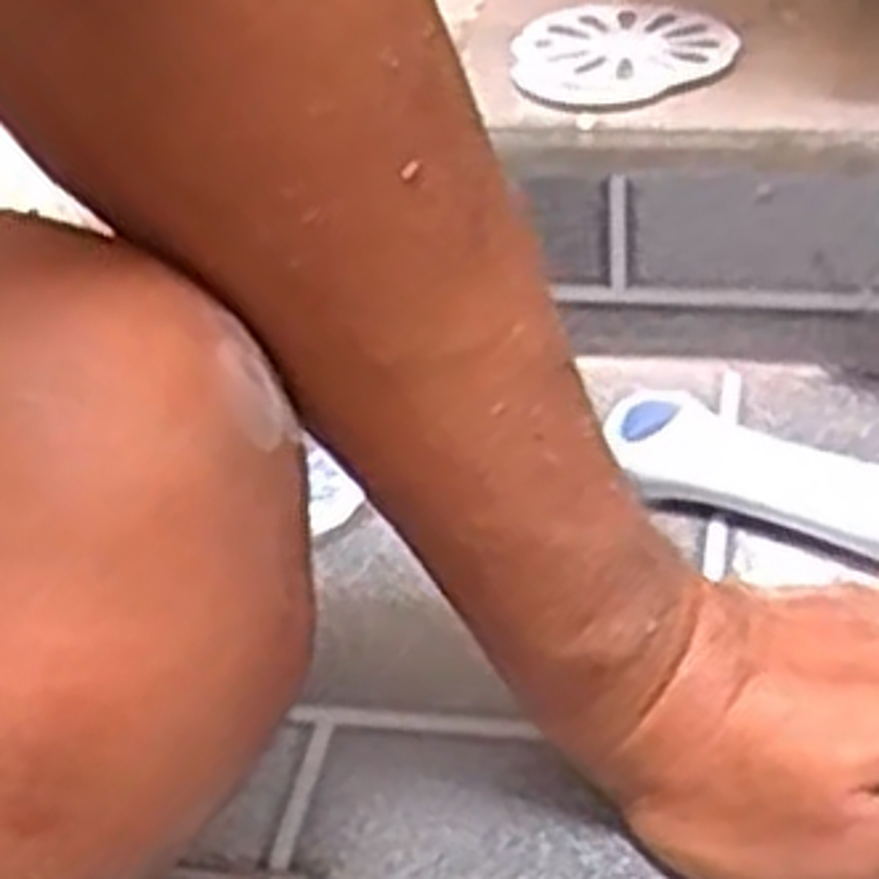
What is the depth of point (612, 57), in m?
0.59
